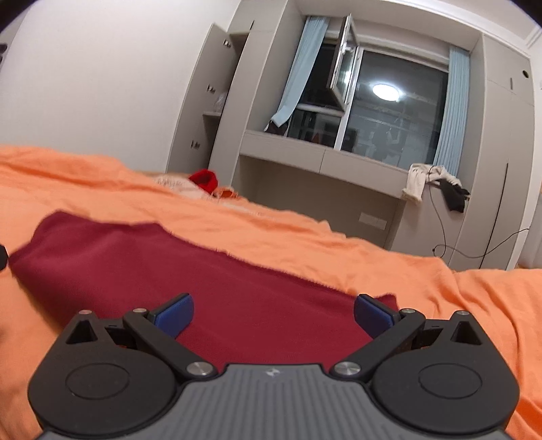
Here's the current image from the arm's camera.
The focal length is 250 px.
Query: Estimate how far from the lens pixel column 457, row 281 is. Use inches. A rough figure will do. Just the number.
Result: 19
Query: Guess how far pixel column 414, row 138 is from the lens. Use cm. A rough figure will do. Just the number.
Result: 216
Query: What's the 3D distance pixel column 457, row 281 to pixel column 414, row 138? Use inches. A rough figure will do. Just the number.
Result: 88
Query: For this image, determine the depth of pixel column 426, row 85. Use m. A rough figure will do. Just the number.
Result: 1.97
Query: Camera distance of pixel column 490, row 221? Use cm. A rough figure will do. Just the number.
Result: 132
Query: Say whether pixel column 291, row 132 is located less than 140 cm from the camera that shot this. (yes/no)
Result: no
